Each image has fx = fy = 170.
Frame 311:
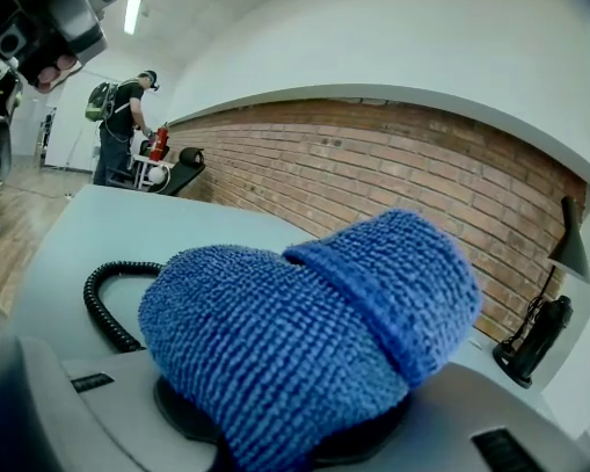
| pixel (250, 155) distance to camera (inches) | 44.4 |
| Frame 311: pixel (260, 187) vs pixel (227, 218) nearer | pixel (227, 218) |
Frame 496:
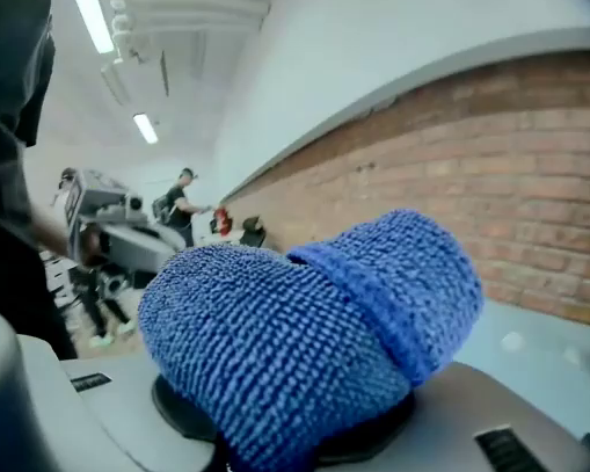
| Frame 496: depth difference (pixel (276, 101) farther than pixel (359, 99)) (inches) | 21.0 |
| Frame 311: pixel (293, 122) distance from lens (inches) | 36.1 |
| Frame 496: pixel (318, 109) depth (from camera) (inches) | 29.3 |
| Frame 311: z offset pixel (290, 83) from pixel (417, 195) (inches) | 8.2 |
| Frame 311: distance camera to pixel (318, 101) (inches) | 32.4 |
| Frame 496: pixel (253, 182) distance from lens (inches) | 84.7 |
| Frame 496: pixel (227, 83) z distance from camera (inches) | 92.5 |
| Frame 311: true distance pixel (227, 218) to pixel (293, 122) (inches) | 29.2 |
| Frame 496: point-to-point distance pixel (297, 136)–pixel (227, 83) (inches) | 108.3 |
